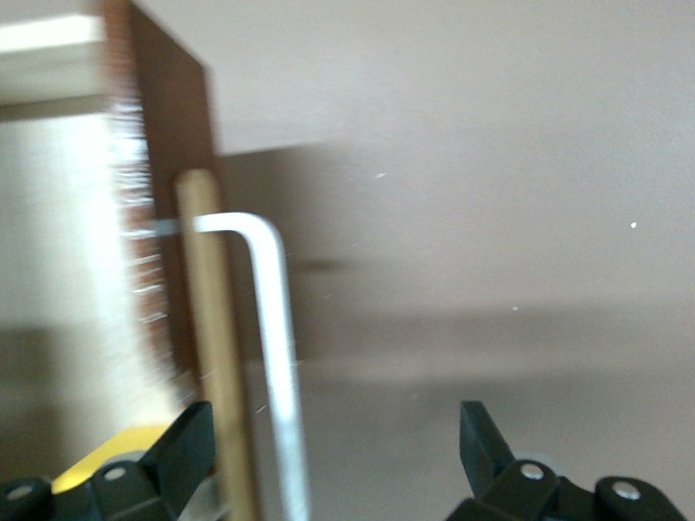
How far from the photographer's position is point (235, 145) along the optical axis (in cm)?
33.8

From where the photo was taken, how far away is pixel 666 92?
0.960ft

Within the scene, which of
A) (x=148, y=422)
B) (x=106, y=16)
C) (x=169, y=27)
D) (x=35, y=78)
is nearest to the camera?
(x=106, y=16)

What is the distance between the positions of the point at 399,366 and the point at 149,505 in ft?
0.867

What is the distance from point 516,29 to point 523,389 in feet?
0.881

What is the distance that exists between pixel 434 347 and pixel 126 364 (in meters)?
0.216

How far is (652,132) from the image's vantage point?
0.296 meters

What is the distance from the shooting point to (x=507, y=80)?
0.306 m

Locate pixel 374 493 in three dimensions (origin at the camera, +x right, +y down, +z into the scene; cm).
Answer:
(1.9, 19.2, 35.1)

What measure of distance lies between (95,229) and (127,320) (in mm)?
55

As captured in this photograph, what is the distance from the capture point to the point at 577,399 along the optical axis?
0.322 m

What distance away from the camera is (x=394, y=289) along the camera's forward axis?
332mm

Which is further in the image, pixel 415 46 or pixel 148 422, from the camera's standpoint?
pixel 415 46

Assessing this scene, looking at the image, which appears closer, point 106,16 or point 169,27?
point 106,16

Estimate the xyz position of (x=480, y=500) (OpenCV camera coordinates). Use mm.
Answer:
(28, 50, 89)

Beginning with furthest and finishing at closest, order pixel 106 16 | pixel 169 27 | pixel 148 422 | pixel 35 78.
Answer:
pixel 169 27, pixel 148 422, pixel 35 78, pixel 106 16

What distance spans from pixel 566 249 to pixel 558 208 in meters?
0.030

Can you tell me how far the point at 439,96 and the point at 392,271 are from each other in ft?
0.450

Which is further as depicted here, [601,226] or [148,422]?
[601,226]

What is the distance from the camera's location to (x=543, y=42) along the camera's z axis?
0.300 meters

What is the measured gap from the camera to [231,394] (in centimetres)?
18.2

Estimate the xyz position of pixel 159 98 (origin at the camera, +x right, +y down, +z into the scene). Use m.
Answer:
(-0.076, -0.067, 0.166)

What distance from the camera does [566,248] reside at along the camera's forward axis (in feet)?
1.024
